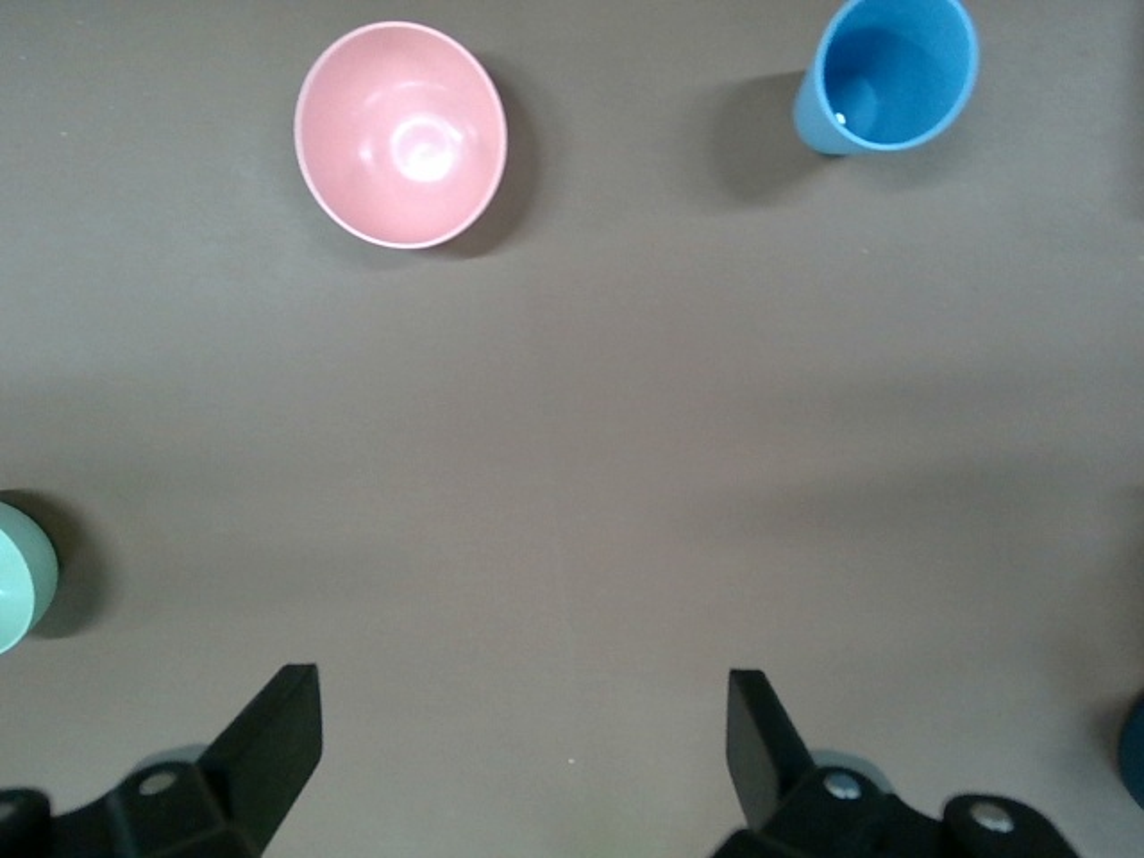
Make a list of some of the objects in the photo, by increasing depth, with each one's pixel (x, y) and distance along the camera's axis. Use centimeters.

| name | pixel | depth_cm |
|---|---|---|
| blue cup | [885, 75] | 43.7 |
| pink bowl | [401, 136] | 47.8 |
| mint green cup | [29, 565] | 52.5 |

